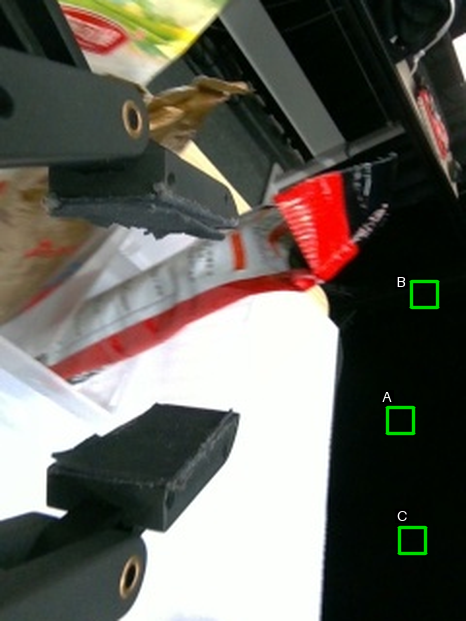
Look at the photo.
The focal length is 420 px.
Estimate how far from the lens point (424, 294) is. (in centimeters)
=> 144.9 cm
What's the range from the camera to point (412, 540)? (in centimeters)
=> 112.3 cm
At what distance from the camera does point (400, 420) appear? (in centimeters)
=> 134.0 cm
